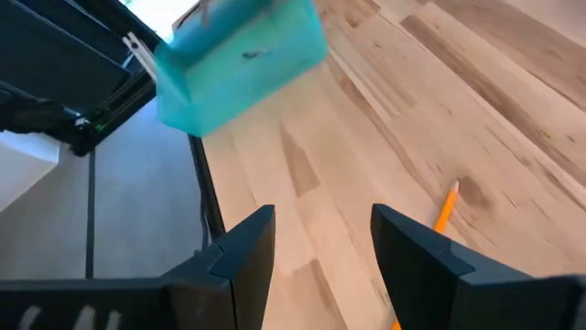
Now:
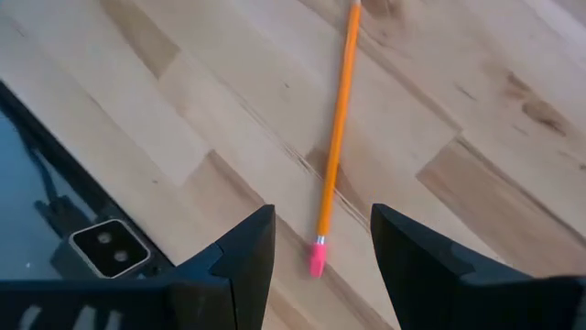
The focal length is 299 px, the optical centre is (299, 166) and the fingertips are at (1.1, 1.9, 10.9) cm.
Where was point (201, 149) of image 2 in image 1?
[309, 255]
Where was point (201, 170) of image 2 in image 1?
[303, 270]
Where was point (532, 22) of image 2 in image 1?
out of view
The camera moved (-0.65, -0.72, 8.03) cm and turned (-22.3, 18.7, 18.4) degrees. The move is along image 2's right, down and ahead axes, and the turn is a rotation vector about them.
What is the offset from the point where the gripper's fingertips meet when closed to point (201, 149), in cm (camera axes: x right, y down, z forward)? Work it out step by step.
In image 1: (309, 255)
Lens distortion: small
Corrected for the turn = (309, 255) rotated by (22.3, -18.7, -18.4) degrees = (220, 146)
Disparity in x = 220 − 201 = 19 px
Pixels from centre = 220 − 299 = -79 px
Depth = (focal length × move right − pixels from centre × move ahead) / disparity = (299 × (-0.65) − (-79) × 8.03) / 19 = (-194.35 − (-634.37)) / 19 = 440.02 / 19 = 23.2 cm
Right of the camera = (x − centre x) × depth / focal length = (201 − 299) × 23.2 / 299 = -7.6 cm
Down from the camera = (y − centre y) × depth / focal length = (149 − 166) × 23.2 / 299 = -1.3 cm
Offset = (right, down, depth) − fingertips = (-7.6, -1.3, 23.2) − (1.1, 1.9, 10.9) = (-8.7, -3.2, 12.3) cm
Between the fingers? no
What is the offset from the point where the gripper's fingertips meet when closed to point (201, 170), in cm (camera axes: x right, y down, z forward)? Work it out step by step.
In image 1: (303, 270)
Lens distortion: small
Corrected for the turn = (303, 270) rotated by (22.3, -18.7, -18.4) degrees = (220, 162)
Disparity in x = 220 − 201 = 19 px
Pixels from centre = 220 − 299 = -79 px
Depth = (focal length × move right − pixels from centre × move ahead) / disparity = (299 × (-0.65) − (-79) × 8.03) / 19 = (-194.35 − (-634.37)) / 19 = 440.02 / 19 = 23.2 cm
Right of the camera = (x − centre x) × depth / focal length = (201 − 299) × 23.2 / 299 = -7.6 cm
Down from the camera = (y − centre y) × depth / focal length = (170 − 166) × 23.2 / 299 = 0.3 cm
Offset = (right, down, depth) − fingertips = (-7.6, 0.3, 23.2) − (1.1, 1.9, 10.9) = (-8.7, -1.6, 12.3) cm
Between the fingers? no
